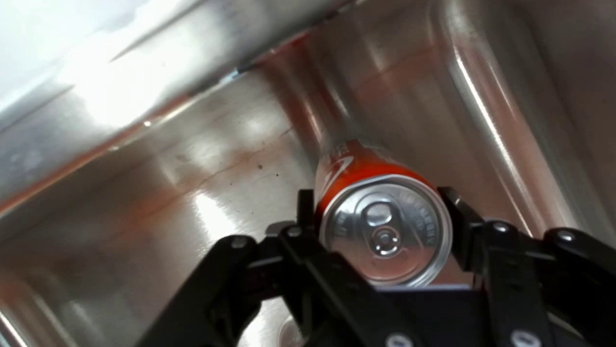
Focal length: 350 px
How much distance lies between pixel (319, 90) and the red can near (385, 231), point to point?
A. 7.8 inches
B. 4.2 inches
B
How far is pixel (604, 66) to pixel (14, 243)?
A. 13.5 inches
B. 26.5 inches
A
From the camera's point of view, is pixel (550, 190) or the red can near (385, 231) farther away?
A. pixel (550, 190)
B. the red can near (385, 231)
A
Where along the depth axis is pixel (604, 66), counting from the camera?
A. 6.0 inches
B. 12.6 inches
A
From where this photo was taken, how far away is pixel (14, 243)?
A. 14.8 inches
B. 9.3 inches
B
At what distance from the camera does pixel (565, 156) appear?
A. 3.7 inches
B. 0.8 inches
C. 7.8 inches
D. 1.7 inches
C
